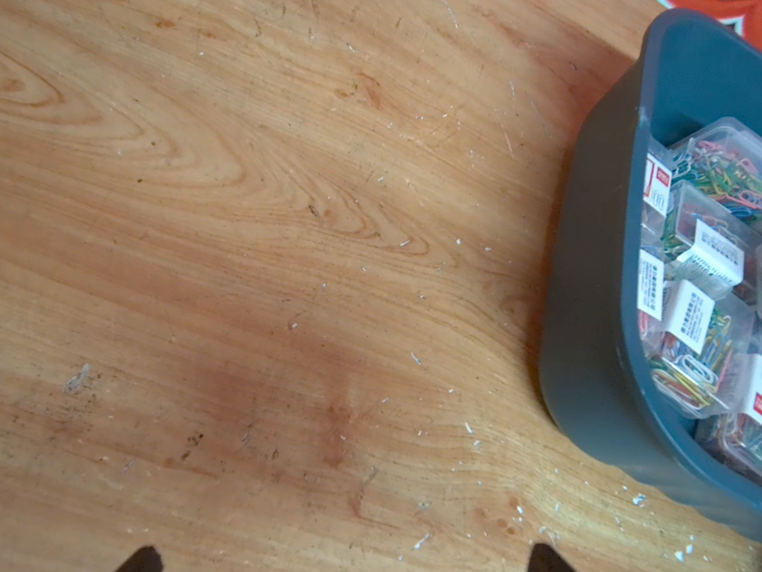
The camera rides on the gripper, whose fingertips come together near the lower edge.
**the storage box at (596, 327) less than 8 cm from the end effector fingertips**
No

